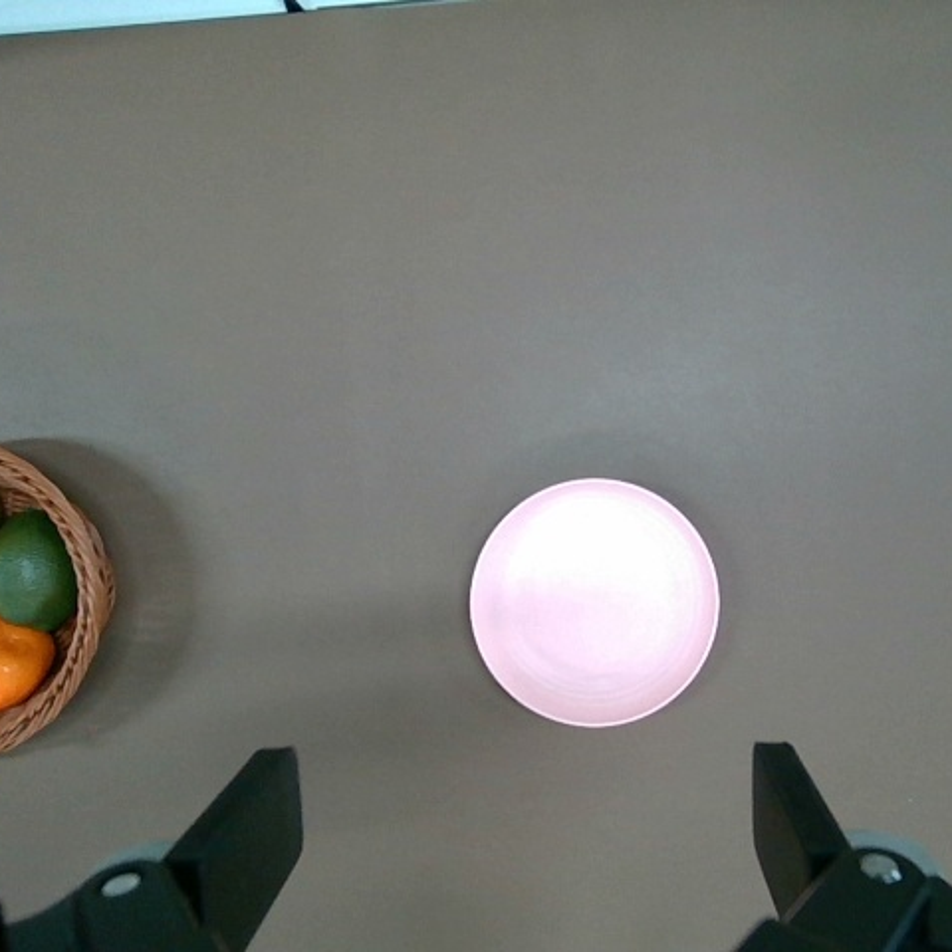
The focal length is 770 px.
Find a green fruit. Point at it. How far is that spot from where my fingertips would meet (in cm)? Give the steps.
Where the fingertips would meet: pixel (527, 758), depth ~ 16.4 cm
Green fruit: pixel (28, 574), depth ~ 55.1 cm
Ahead = object depth - fingertip depth = 55.1 - 16.4 = 38.7 cm
Right of the fingertips ~ -38.7 cm
Down from the fingertips ~ 0.9 cm
Distance = sqrt(ahead**2 + right**2 + down**2) = sqrt(38.7**2 + (-38.7)**2 + 0.9**2) = 54.7 cm
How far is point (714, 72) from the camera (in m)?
0.62
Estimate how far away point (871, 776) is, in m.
0.63
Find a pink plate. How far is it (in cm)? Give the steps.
Location: (594, 584)
Edges: (507, 515), (681, 689)
Size in pixels = sqrt((681 - 507)**2 + (689 - 515)**2) = 246 px
Actual size ~ 19.5 cm
Distance from the camera = focal length * actual size / size in pixels = 770 * 19.5 / 246 = 61.0 cm
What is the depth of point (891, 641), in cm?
63.1
